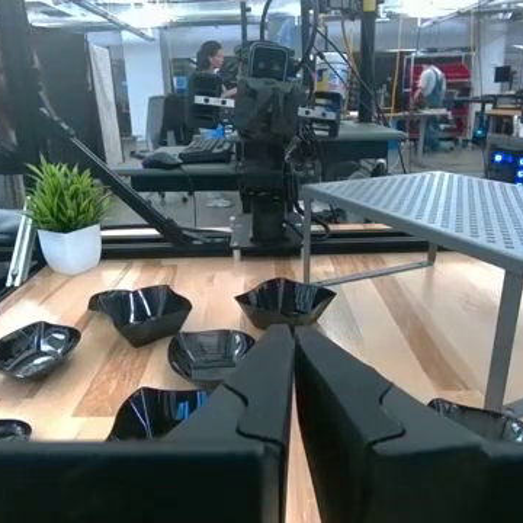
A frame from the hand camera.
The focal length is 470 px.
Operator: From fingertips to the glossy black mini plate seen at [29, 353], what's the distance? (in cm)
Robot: 42.7 cm.
